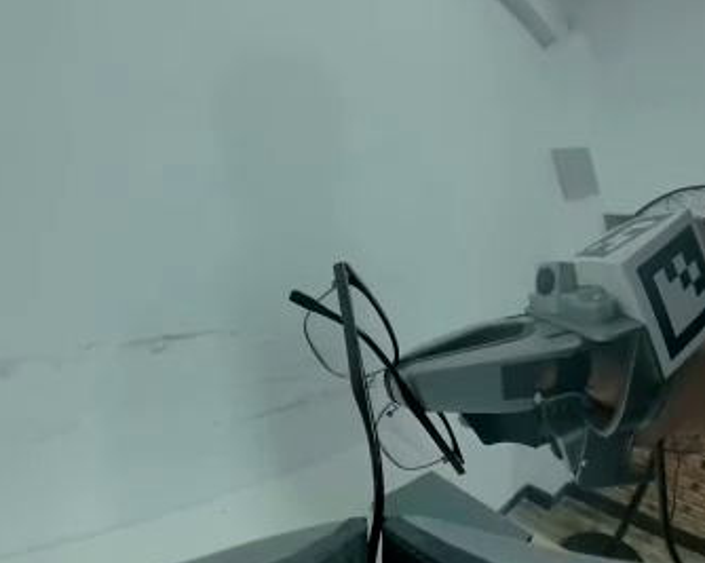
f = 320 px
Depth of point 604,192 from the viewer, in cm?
approximately 112.7 centimetres
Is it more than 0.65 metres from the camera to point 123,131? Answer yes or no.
no
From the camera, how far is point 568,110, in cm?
approximately 114.1 centimetres
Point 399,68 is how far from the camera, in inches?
approximately 27.1 inches
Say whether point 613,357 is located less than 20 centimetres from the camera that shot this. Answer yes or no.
yes
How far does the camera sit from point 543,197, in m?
approximately 1.121 metres
